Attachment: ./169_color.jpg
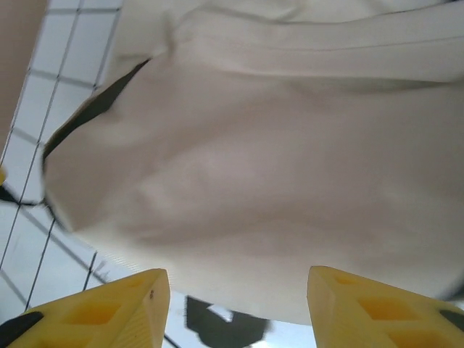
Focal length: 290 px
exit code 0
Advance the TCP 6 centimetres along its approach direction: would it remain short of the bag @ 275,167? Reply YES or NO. YES.
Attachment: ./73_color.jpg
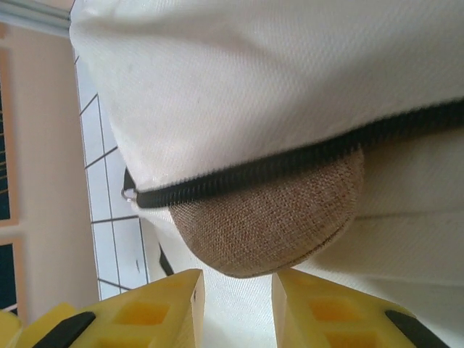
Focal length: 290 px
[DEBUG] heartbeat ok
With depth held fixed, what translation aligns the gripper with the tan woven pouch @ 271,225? 0.8 centimetres to the right, 3.0 centimetres up.
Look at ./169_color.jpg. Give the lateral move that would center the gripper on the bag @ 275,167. 2.5 centimetres to the right.
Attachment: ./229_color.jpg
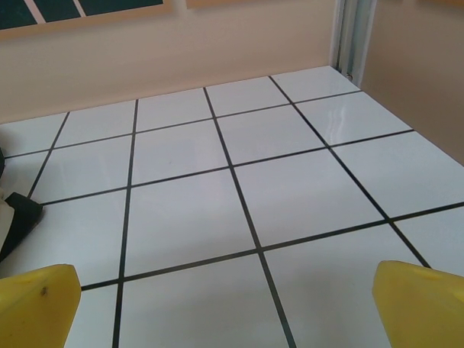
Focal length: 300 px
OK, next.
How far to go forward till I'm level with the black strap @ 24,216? 14.6 centimetres.
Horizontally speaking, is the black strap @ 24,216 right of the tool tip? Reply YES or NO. NO.
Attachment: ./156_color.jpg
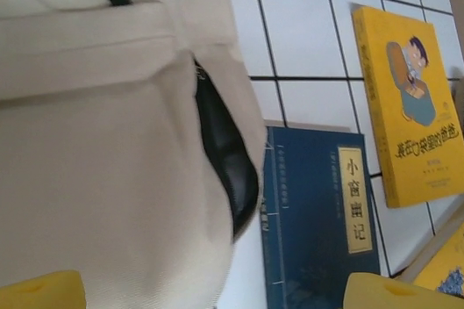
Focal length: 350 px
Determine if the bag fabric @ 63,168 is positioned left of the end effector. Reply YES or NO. YES.
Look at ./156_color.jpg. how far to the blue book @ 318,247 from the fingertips 20.1 centimetres.
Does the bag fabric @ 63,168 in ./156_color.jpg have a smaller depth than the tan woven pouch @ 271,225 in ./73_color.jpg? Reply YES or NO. NO.
